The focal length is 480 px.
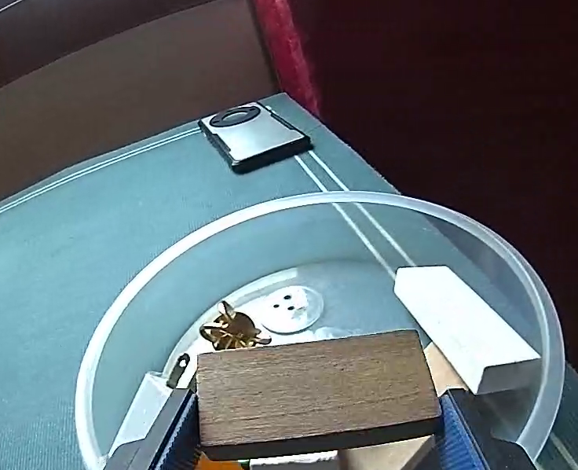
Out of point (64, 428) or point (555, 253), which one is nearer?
point (64, 428)

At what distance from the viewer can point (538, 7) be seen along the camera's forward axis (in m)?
0.496

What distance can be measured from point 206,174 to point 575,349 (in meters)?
0.830

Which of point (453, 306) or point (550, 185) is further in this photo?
point (550, 185)

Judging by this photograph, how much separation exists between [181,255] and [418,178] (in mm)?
363

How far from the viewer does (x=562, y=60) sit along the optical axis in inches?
21.23

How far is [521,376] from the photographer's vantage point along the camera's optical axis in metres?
0.172

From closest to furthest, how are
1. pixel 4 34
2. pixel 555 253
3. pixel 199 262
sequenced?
1. pixel 199 262
2. pixel 4 34
3. pixel 555 253

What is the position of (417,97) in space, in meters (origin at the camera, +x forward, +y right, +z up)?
(0.516, 0.142, 0.157)

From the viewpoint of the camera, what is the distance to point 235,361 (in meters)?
0.121

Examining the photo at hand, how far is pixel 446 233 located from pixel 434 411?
6.69 inches

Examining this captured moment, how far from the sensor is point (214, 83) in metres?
0.710

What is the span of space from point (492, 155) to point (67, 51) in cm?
61.3

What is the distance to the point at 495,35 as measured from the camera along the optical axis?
501 mm

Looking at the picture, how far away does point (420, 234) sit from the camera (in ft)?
0.926

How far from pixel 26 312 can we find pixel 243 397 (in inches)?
11.36

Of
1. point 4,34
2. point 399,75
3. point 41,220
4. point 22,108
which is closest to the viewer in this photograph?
point 41,220

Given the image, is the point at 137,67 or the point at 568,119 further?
the point at 137,67

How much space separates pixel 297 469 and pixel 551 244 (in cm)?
68.0

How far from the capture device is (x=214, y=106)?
2.371 ft

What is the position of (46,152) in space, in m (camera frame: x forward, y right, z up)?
(0.681, -0.378, 0.133)

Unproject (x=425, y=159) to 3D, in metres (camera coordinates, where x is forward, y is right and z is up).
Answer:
(0.554, 0.160, 0.091)

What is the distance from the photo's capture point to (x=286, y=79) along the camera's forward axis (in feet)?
1.963
